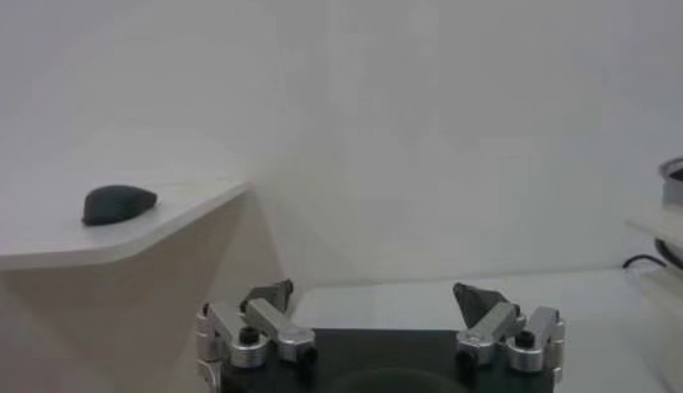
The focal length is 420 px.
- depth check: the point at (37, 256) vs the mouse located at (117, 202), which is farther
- The mouse located at (117, 202) lies farther out.
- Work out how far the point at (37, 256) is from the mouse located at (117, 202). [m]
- Around 0.110 m, point to point.
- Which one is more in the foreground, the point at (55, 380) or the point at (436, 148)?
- The point at (436, 148) sits closer.
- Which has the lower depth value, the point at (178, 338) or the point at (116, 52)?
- The point at (116, 52) is in front.
